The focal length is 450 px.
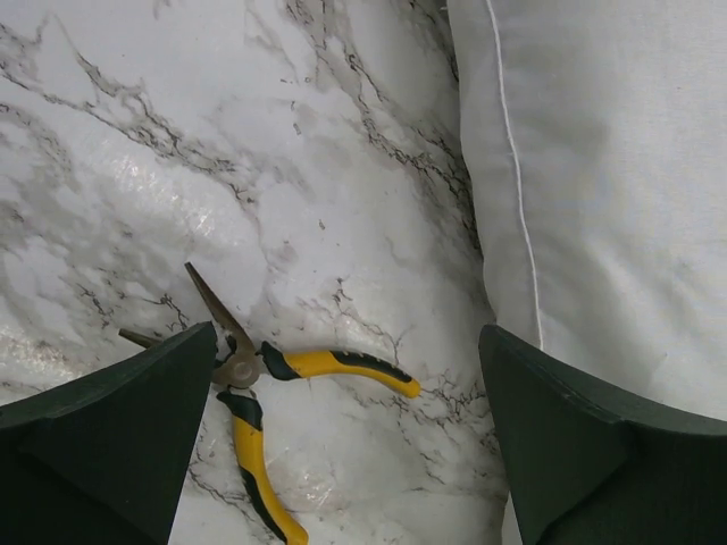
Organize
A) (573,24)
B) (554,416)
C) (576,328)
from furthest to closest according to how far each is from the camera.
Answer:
1. (576,328)
2. (573,24)
3. (554,416)

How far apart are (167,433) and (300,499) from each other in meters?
0.161

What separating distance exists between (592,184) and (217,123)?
0.177m

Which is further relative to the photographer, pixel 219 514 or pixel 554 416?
pixel 219 514

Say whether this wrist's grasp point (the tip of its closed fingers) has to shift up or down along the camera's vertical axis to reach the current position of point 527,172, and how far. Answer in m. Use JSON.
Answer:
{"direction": "up", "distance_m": 0.063}

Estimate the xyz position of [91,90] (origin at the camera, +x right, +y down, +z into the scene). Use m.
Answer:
(-0.127, -0.086, 0.202)

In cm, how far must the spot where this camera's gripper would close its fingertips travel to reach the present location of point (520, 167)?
10.4

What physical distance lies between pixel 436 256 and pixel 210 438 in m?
0.166

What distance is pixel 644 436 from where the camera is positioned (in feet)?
0.203

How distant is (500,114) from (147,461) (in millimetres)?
177

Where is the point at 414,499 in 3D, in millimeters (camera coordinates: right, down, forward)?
(29, 139, 278)

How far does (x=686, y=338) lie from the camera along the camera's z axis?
0.172 m

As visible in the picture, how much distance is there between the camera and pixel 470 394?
11.53 inches

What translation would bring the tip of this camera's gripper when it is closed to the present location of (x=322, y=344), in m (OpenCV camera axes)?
(-0.019, 0.019, 0.102)

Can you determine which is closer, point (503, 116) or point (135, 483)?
point (135, 483)

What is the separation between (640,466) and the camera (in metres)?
0.063

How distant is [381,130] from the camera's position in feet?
0.860

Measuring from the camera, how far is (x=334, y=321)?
0.254m

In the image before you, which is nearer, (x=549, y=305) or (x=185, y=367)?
(x=185, y=367)

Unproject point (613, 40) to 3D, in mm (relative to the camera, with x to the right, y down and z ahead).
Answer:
(87, -84, 155)

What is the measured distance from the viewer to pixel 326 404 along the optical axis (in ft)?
0.831

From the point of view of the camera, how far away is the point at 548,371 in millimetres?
100

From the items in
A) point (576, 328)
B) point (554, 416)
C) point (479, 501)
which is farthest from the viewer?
point (479, 501)

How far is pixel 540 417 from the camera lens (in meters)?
0.099

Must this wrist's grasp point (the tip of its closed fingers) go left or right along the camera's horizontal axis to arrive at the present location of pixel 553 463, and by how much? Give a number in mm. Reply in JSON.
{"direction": "right", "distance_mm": 46}

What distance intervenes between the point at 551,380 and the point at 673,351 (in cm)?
11.3

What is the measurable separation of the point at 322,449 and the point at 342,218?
0.132 m
